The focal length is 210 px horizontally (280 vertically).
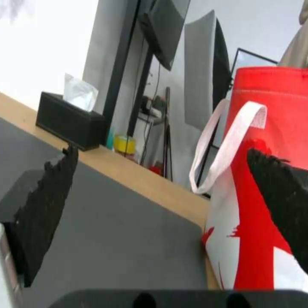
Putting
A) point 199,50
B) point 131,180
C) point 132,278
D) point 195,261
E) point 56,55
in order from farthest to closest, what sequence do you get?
1. point 199,50
2. point 56,55
3. point 131,180
4. point 195,261
5. point 132,278

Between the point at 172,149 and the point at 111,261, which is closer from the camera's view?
the point at 111,261

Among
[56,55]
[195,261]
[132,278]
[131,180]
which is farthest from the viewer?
[56,55]

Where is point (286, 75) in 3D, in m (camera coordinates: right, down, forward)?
(0.151, -0.067, 0.241)

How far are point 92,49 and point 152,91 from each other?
6.977 feet

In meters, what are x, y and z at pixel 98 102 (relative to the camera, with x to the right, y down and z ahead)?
(-0.278, -0.192, 1.021)

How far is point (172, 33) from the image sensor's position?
1.313m

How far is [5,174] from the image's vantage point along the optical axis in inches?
16.42

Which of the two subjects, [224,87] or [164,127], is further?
[164,127]

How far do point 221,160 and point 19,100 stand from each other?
94.5 cm

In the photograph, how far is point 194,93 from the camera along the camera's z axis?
1924 mm

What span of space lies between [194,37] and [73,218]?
1673 mm

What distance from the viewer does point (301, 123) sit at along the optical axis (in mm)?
232

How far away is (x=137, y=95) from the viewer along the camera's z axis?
1.485 metres

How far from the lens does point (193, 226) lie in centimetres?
55.6

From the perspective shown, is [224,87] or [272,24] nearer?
[224,87]

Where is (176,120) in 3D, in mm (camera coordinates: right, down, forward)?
(318, -355, 2946)

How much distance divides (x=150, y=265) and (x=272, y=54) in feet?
9.531

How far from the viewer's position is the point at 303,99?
0.755ft

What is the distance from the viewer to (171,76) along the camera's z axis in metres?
2.914

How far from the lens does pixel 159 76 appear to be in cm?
286.0

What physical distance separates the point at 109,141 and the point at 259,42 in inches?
93.76

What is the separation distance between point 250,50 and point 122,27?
2.197m
